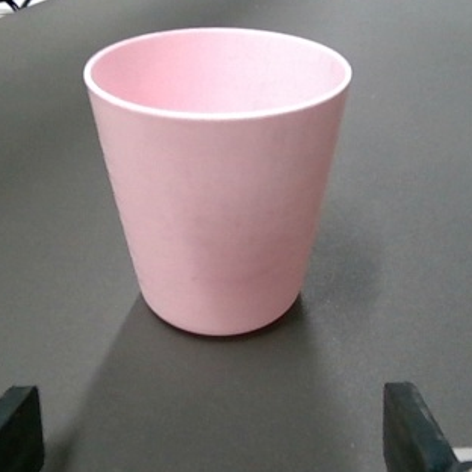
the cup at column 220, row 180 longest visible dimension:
99 mm
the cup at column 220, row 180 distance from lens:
148 mm
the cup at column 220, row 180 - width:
64 mm
